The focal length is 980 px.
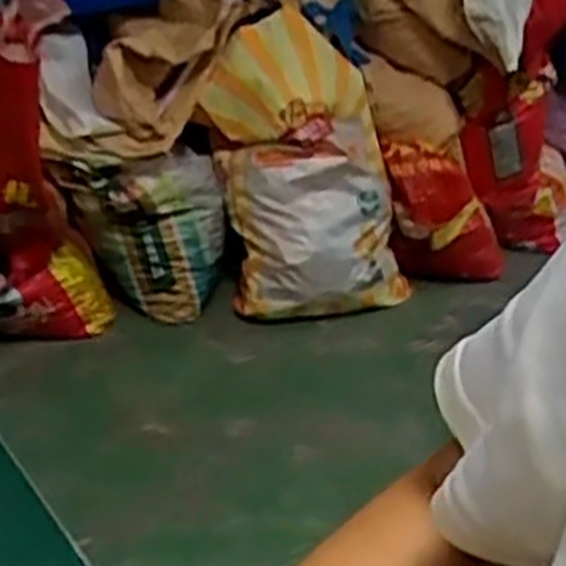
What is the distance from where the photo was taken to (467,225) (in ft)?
6.480

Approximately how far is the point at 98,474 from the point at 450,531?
1.259m

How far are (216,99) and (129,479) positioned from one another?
704 millimetres

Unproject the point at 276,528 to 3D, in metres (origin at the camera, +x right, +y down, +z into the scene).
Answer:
(-0.010, 0.365, 1.446)

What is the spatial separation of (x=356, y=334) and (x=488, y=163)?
1.483ft

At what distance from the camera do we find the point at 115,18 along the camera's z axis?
6.689 feet

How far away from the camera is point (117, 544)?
1405 mm

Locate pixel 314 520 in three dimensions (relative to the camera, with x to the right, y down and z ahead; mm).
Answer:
(48, 359, 1467)

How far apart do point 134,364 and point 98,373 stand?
0.076m

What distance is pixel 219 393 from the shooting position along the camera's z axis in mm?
1765

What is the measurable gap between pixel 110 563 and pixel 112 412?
38.3cm

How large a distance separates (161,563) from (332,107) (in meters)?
0.891

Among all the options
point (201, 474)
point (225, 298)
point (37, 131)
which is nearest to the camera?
point (201, 474)

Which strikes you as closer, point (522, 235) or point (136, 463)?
point (136, 463)

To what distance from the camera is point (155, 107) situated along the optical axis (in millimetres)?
1818

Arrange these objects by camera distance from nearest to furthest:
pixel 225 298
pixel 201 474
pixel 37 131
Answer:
pixel 201 474
pixel 37 131
pixel 225 298

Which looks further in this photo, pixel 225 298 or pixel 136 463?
pixel 225 298

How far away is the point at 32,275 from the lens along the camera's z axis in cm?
180.8

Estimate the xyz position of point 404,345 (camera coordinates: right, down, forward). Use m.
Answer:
(0.226, 0.116, 1.821)

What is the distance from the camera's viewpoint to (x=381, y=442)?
1.605m

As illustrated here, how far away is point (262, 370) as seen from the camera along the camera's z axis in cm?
180.7

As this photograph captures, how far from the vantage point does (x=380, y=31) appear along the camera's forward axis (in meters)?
1.907

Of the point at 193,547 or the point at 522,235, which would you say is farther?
the point at 522,235
